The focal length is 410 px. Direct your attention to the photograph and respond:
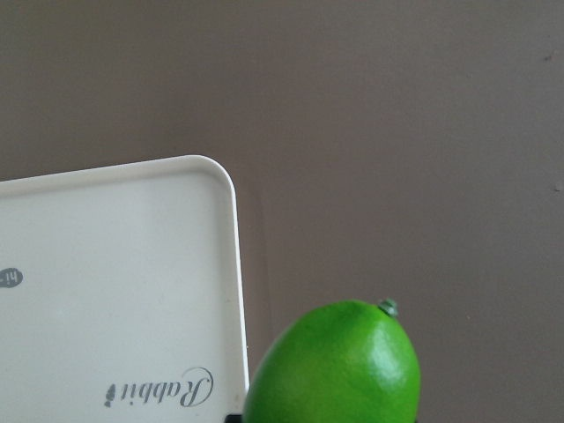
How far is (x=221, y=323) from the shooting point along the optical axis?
0.30 m

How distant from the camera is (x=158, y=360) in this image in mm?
305

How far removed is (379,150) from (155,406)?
25.0 cm

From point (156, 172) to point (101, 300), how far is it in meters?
0.11

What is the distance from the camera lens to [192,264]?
31.0 centimetres

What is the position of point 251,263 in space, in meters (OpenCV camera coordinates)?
(-0.023, 0.040, 0.303)

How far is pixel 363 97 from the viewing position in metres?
0.30

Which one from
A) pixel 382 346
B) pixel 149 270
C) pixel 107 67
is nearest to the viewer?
pixel 382 346

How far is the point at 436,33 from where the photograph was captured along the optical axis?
0.30m

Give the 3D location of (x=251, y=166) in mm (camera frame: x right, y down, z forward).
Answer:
(-24, -34, 313)

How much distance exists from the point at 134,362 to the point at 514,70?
0.35 meters

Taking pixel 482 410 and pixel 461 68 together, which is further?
pixel 461 68

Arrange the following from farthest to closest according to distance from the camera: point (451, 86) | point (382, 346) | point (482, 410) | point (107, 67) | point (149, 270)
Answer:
1. point (107, 67)
2. point (149, 270)
3. point (451, 86)
4. point (482, 410)
5. point (382, 346)

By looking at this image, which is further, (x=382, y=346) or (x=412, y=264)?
(x=412, y=264)

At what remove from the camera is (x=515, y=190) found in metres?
0.28

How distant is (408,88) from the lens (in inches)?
11.81

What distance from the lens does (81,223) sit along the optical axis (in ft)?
1.08

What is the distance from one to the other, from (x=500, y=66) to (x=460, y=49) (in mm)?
30

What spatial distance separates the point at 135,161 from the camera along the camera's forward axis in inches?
13.04

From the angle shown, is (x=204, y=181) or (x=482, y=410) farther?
(x=204, y=181)

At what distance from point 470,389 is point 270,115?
0.24 m

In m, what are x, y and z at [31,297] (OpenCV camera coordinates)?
(-0.204, 0.071, 0.330)

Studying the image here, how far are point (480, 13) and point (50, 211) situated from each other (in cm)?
36.9
